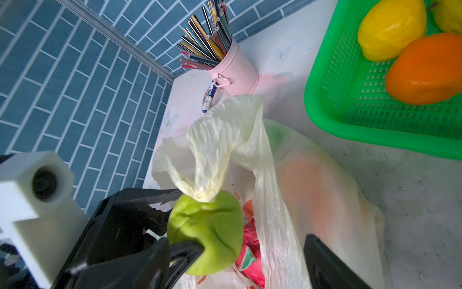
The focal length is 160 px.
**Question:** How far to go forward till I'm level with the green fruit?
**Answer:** The green fruit: 0.019 m.

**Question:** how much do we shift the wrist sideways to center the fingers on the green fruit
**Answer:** That's 0.018 m to the left.

